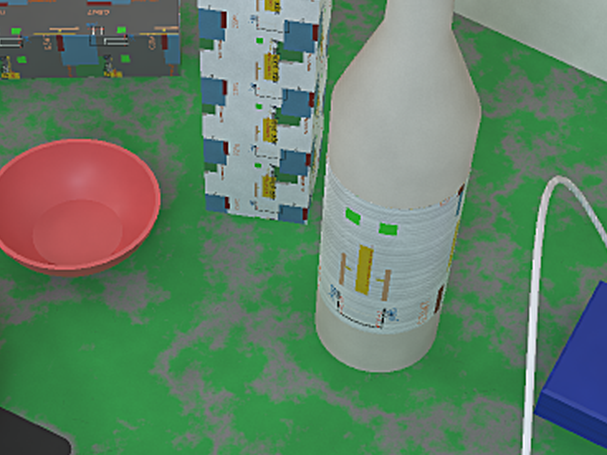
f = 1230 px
Between the bowl at pixel column 71, row 207 and point column 361, row 227, the greater distance from the camera belongs to the bowl at pixel column 71, row 207.
Judging by eye, point column 493, row 194 is 83 cm from the camera.
Judging by eye, point column 305, row 184 is 78 cm from the camera.
The depth of point column 66, row 158 is 81 cm.
